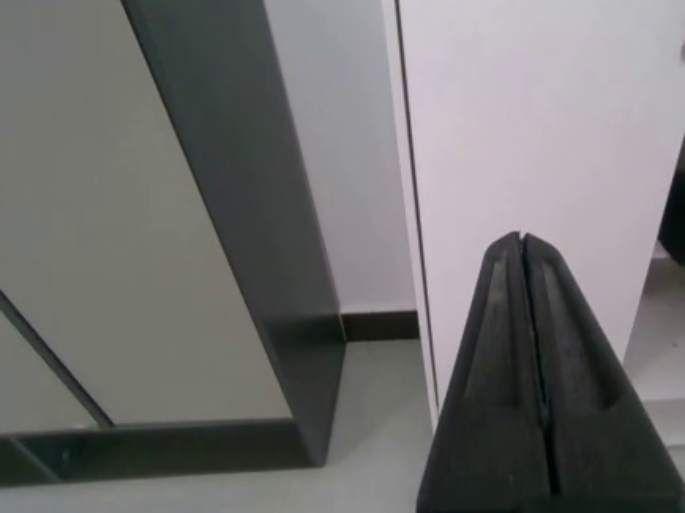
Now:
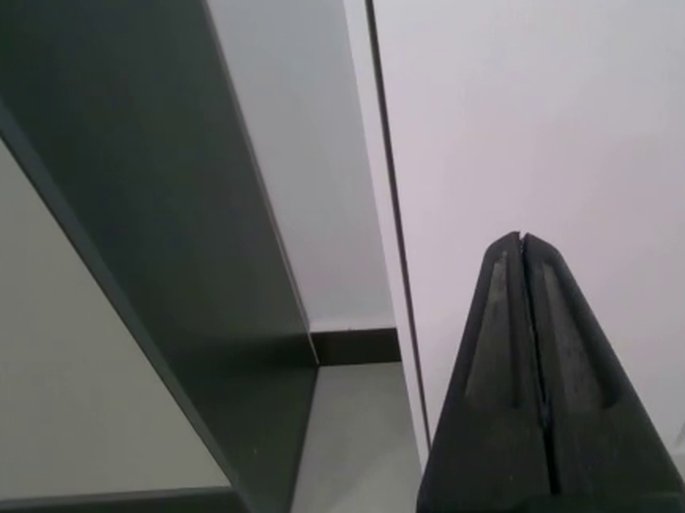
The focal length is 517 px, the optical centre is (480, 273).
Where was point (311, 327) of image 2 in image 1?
[341, 309]
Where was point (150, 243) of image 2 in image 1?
[253, 241]
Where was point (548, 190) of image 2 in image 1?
[514, 210]
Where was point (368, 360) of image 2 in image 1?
[386, 337]
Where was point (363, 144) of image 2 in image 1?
[389, 169]
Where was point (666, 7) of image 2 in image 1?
[578, 108]
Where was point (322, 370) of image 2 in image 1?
[349, 345]
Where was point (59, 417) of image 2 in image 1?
[184, 359]
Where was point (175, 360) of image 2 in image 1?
[266, 321]
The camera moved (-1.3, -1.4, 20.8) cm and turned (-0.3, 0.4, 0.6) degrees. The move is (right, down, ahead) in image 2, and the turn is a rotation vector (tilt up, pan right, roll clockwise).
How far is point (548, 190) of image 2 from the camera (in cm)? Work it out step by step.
Same point in image 1: (514, 210)
Lens distortion: small
With the camera's turn undone = (514, 210) rotated by (0.3, -0.4, -0.6) degrees = (510, 207)
Parallax in x = 510 - 548 = -38 px
Pixels from centre = 510 - 480 = 30 px
Depth = (focal length * move right - pixels from centre * move ahead) / parallax = (517 * (-1.3) - 30 * 20.8) / (-38) = (-672.1 - 624) / (-38) = -1296.1 / (-38) = 34.1 cm
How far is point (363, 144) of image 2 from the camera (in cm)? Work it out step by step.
Same point in image 1: (389, 169)
Lens distortion: small
With the camera's turn undone = (389, 169) rotated by (0.3, -0.4, -0.6) degrees = (384, 167)
Parallax in y = 167 - 144 = 23 px
Pixels from centre = 167 - 273 = -106 px
Depth = (focal length * move down - pixels from centre * move ahead) / parallax = (517 * (-1.4) - (-106) * 20.8) / 23 = (-723.8 - (-2204.8)) / 23 = 1481 / 23 = 64.4 cm
